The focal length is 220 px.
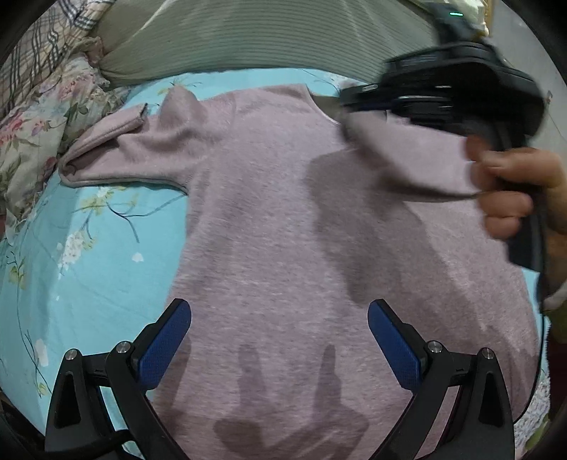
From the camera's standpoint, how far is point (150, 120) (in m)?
0.247

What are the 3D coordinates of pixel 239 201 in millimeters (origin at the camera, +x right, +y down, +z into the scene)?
(-33, -29, 182)

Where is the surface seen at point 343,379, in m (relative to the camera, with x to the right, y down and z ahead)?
(0.044, 0.098, 0.122)

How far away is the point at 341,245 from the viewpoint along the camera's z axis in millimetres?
169

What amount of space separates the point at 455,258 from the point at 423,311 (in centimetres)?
7.9

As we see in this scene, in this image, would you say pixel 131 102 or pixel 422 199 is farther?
pixel 131 102

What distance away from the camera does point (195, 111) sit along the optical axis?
0.240 m

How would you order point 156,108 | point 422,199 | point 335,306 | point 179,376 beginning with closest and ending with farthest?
point 179,376, point 335,306, point 422,199, point 156,108

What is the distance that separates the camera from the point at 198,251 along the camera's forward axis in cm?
16.0

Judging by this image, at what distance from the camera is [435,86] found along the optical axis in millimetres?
82

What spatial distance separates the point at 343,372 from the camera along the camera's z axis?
0.414ft

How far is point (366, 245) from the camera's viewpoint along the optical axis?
16.9 centimetres

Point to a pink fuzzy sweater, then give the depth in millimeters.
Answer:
[284, 230], 172 millimeters

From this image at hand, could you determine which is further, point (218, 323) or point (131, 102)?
point (131, 102)

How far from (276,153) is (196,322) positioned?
0.178 meters

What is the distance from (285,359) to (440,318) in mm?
133

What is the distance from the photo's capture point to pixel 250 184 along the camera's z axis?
0.192m

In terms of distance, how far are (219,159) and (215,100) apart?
153mm
